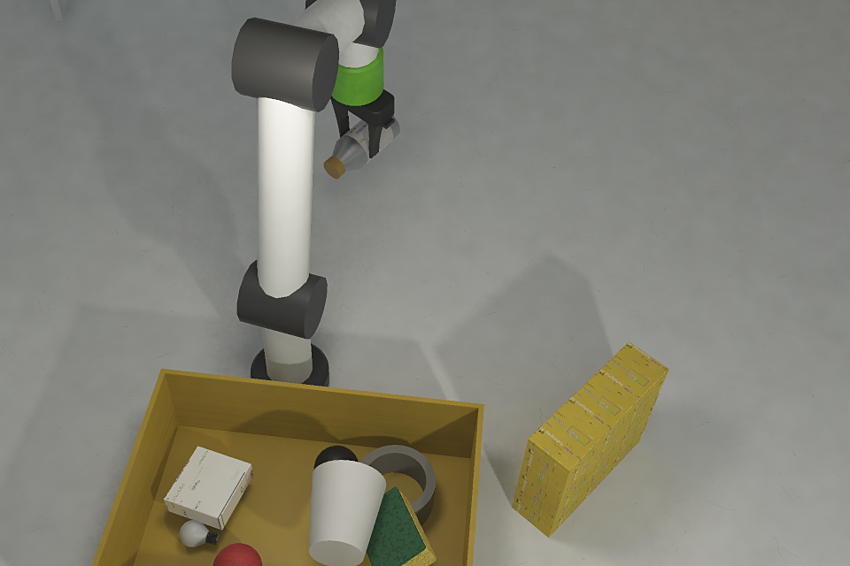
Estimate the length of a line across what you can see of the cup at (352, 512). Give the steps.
Actual size ≈ 7.2 cm
Opposite edges: (311, 511), (376, 514)
Size in pixels = √((376 − 311)² + (514 − 511)²) = 65 px
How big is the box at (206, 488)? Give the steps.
Actual size ≈ 8.6 cm
Opposite edges: (190, 518), (226, 455)
Size in pixels = √((226 − 190)² + (518 − 455)²) = 73 px
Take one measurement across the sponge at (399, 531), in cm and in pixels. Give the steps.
Actual size ≈ 6.6 cm
Opposite edges: (367, 547), (419, 522)
Size in pixels = √((419 − 367)² + (547 − 522)²) = 58 px
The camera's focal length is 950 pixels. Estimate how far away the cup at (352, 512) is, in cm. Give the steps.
Distance from the camera = focal length × actual size / size in pixels = 950 × 7.2 / 65 = 105.2 cm
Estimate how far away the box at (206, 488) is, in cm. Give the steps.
Distance from the camera = focal length × actual size / size in pixels = 950 × 8.6 / 73 = 111.9 cm
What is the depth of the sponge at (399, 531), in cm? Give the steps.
Distance from the camera = focal length × actual size / size in pixels = 950 × 6.6 / 58 = 108.1 cm
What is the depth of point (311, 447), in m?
1.245
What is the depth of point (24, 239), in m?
1.470
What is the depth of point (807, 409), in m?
1.328
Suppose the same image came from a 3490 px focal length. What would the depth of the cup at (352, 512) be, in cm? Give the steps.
Distance from the camera = focal length × actual size / size in pixels = 3490 × 7.2 / 65 = 386.6 cm
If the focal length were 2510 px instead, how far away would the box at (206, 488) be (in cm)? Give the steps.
Distance from the camera = focal length × actual size / size in pixels = 2510 × 8.6 / 73 = 295.7 cm
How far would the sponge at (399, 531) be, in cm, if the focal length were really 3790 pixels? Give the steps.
Distance from the camera = focal length × actual size / size in pixels = 3790 × 6.6 / 58 = 431.3 cm
